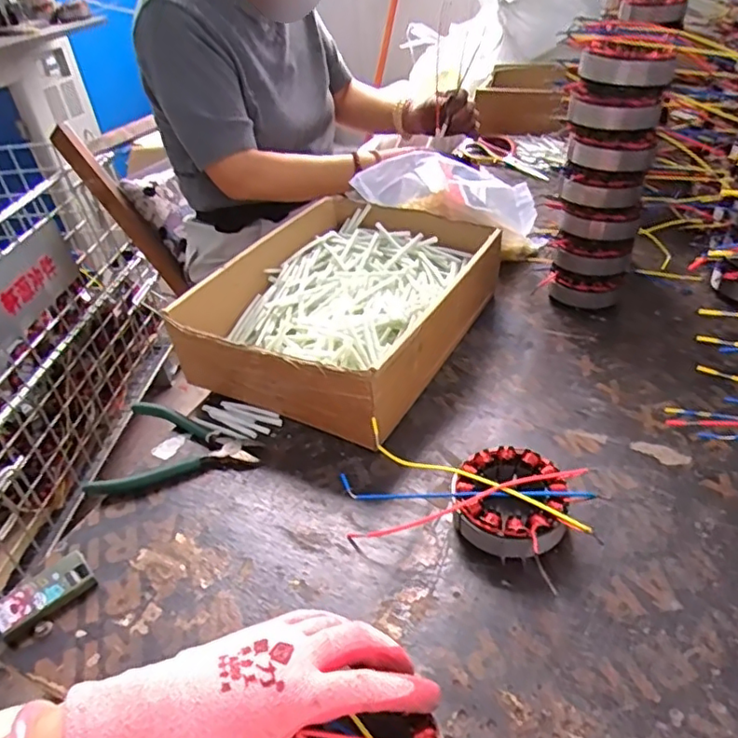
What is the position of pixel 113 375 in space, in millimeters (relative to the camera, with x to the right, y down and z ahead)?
(-534, 13, 1238)

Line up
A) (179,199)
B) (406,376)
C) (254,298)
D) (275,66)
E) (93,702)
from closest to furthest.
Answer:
(93,702) < (406,376) < (254,298) < (275,66) < (179,199)

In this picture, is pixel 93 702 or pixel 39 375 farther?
pixel 39 375

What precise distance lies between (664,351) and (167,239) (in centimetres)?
90.5

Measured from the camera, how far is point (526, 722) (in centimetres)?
35.3

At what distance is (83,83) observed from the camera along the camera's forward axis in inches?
66.96

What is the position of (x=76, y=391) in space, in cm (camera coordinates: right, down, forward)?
(-56.0, 4.4, 113.6)

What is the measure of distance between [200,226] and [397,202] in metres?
0.43

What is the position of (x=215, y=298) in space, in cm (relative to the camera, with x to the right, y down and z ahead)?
(-16.1, -7.4, 62.3)

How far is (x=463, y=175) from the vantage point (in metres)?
0.70

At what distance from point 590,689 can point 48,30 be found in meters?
1.80

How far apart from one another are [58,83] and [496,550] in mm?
1799

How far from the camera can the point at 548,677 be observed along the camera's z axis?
372 millimetres

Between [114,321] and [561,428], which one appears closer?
[561,428]

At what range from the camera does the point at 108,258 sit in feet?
4.13

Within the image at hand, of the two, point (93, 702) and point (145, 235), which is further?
point (145, 235)

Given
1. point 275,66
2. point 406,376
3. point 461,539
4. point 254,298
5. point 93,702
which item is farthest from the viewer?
point 275,66

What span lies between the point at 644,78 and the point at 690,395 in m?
0.30

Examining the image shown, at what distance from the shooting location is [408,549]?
0.45 metres

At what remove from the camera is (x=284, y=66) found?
0.94 metres

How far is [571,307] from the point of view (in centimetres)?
69.9

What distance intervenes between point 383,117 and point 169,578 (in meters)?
1.01

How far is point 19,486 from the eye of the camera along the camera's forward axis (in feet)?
3.21
